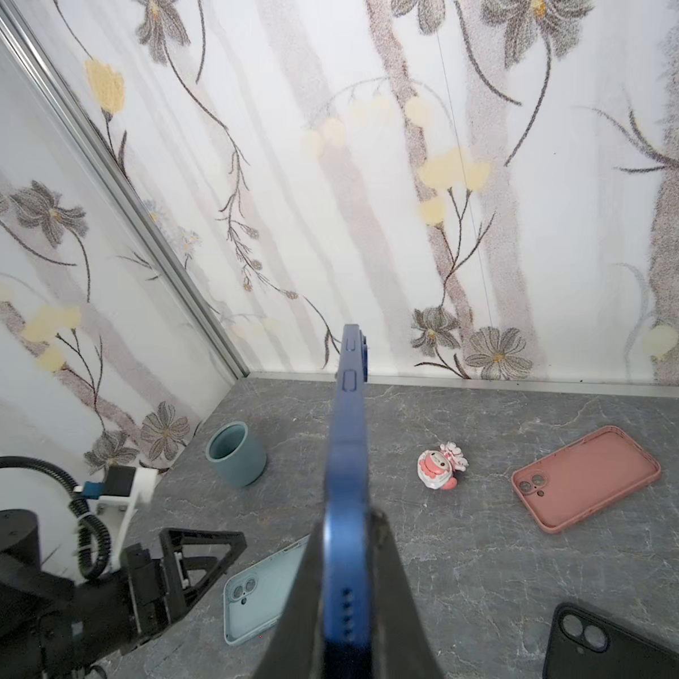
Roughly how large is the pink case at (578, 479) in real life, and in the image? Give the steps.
Real size ≈ 15.1 cm
Edges: (526, 507), (641, 447)
Size in pixels = √((641 - 526)² + (507 - 447)²) = 130 px
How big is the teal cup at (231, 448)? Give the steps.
Real size ≈ 10.5 cm
Edges: (217, 430), (256, 480)
Size in pixels = √((256 - 217)² + (480 - 430)²) = 63 px
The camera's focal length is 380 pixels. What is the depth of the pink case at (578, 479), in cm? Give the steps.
Depth = focal length · real size / size in pixels = 380 · 15.1 / 130 = 44.1 cm
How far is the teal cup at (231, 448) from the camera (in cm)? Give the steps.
Depth = focal length · real size / size in pixels = 380 · 10.5 / 63 = 63.3 cm
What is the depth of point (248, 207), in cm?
65.0
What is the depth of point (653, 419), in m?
0.476
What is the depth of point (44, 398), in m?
0.626
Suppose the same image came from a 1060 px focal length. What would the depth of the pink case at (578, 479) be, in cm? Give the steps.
Depth = focal length · real size / size in pixels = 1060 · 15.1 / 130 = 123.1 cm
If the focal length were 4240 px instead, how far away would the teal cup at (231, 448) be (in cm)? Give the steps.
Depth = focal length · real size / size in pixels = 4240 · 10.5 / 63 = 706.7 cm
